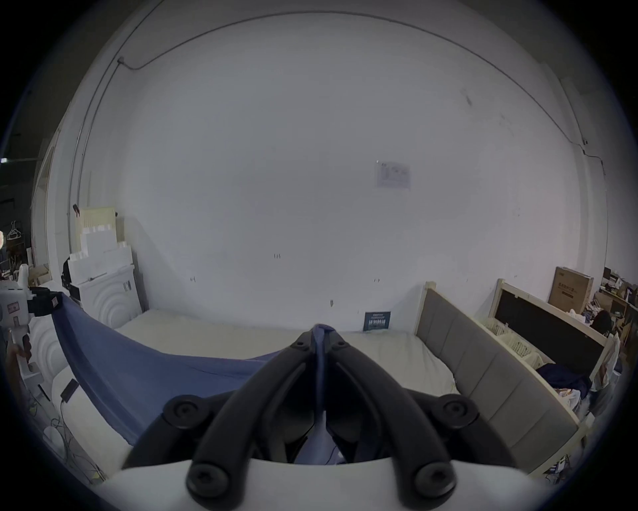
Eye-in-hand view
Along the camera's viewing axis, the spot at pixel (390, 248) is 1075 mm out.
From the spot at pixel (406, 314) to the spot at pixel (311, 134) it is 1288 mm.
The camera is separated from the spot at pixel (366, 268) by 1103 mm.
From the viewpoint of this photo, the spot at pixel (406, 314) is 1151 mm away.
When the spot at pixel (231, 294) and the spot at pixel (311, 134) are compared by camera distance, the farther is the spot at pixel (231, 294).
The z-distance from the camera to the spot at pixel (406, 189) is 1007 mm.
